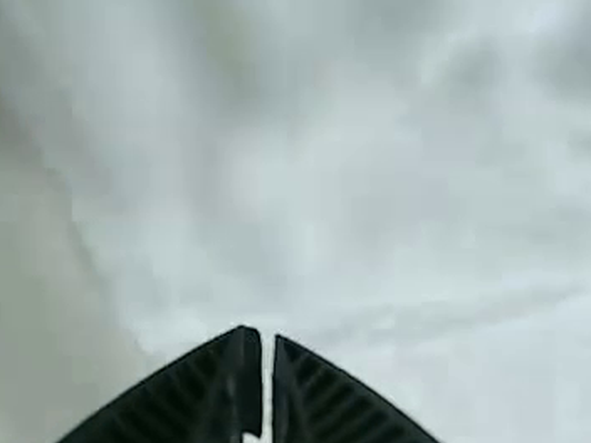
Operator: depth of the spot at pixel (x=548, y=150)
Roughly is fine.
Robot: ~14 cm
Operator: distance the spot at pixel (x=568, y=319) and the white shirt located at (x=423, y=148)
Roughly is fine.
Robot: ~5 cm
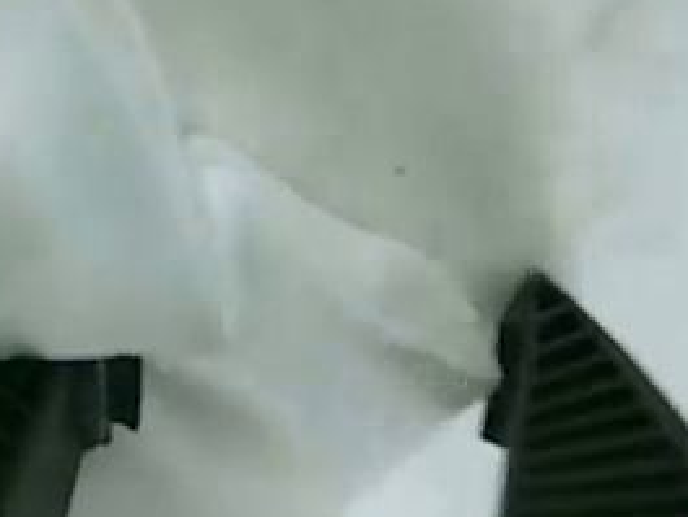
Operator: depth of the spot at pixel (x=198, y=344)
Roughly is fine.
Robot: ~12 cm
Operator: distance the spot at pixel (x=556, y=385) and the spot at pixel (x=45, y=146)
Roughly is fine.
Robot: ~5 cm
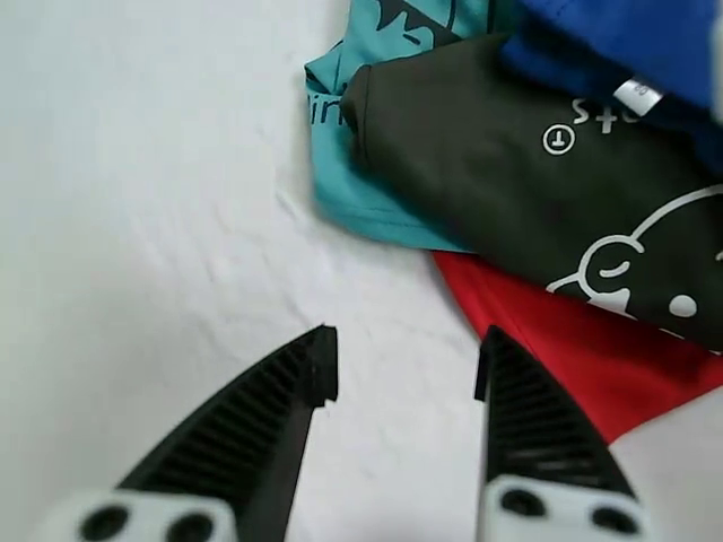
Operator: depth of the teal shirt located at (x=349, y=192)
Roughly is fine.
Robot: ~25 cm
Operator: distance the spot at pixel (x=677, y=495) and the teal shirt located at (x=349, y=192)
Roughly is fine.
Robot: ~21 cm
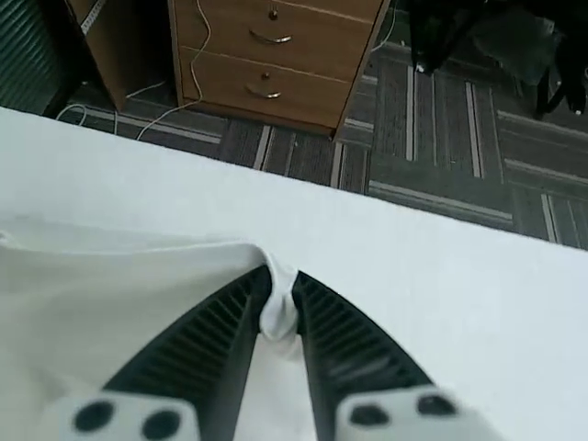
Operator: depth of the wooden drawer cabinet located at (x=266, y=55)
Roughly is fine.
Robot: ~123 cm
Operator: distance the wooden drawer cabinet located at (x=266, y=55) and the spot at pixel (x=338, y=87)
Roughly is fine.
Robot: ~25 cm
